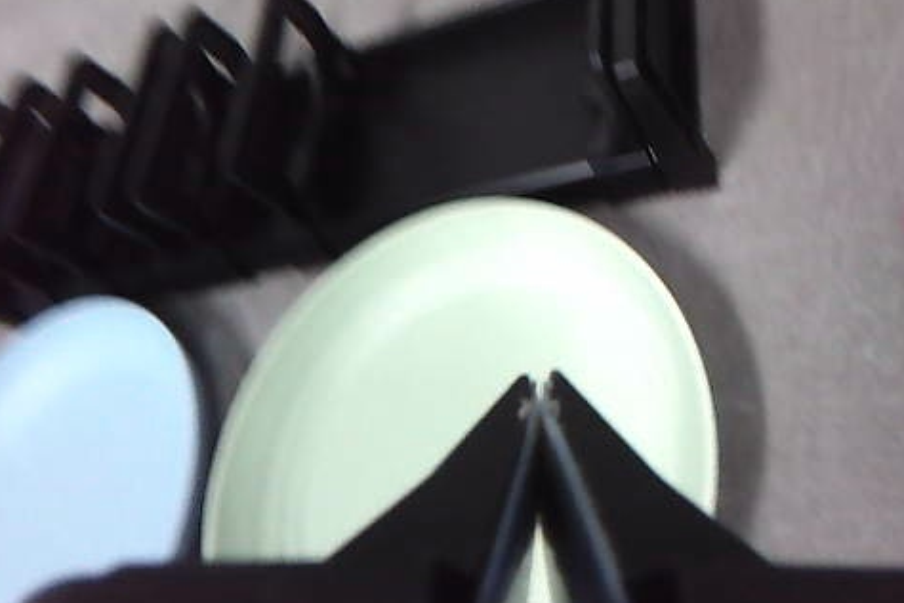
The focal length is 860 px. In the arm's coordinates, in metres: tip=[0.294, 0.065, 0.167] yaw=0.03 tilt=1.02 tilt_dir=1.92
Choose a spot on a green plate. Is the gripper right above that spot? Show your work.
Green plate: pixel (431, 350)
Going straight down, the gripper lands at: (775, 581)
Offset right in the picture: about -0.126 m
Offset up in the picture: about 0.098 m
Picture right, in the arm's axes = (cos(yaw), sin(yaw)) = (cos(0.03), sin(0.03)) = (1.000, 0.030)
Picture up, in the arm's axes = (-sin(yaw), cos(yaw)) = (-0.030, 1.000)
Move = offset right * picture right + offset up * picture up = -0.126 * (1.000, 0.030) + 0.098 * (-0.030, 1.000) = (-0.129, 0.094) m
Target = tip + move = (0.294, 0.065) + (-0.129, 0.094) = (0.165, 0.159) m
Distance to move = sqrt((-0.129)^2 + 0.094^2) = 0.160 m
Lined up (within 0.02 m)? 0.160 >= 0.02, so no
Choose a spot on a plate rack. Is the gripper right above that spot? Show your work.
Plate rack: pixel (395, 128)
Going straight down, the gripper lands at: (775, 581)
Offset right in the picture: about -0.149 m
Offset up in the picture: about 0.213 m
Picture right, in the arm's axes = (cos(yaw), sin(yaw)) = (cos(0.03), sin(0.03)) = (1.000, 0.030)
Picture up, in the arm's axes = (-sin(yaw), cos(yaw)) = (-0.030, 1.000)
Move = offset right * picture right + offset up * picture up = -0.149 * (1.000, 0.030) + 0.213 * (-0.030, 1.000) = (-0.155, 0.209) m
Target = tip + move = (0.294, 0.065) + (-0.155, 0.209) = (0.139, 0.274) m
Distance to move = sqrt((-0.155)^2 + 0.209^2) = 0.260 m
Lined up (within 0.02 m)? 0.260 >= 0.02, so no
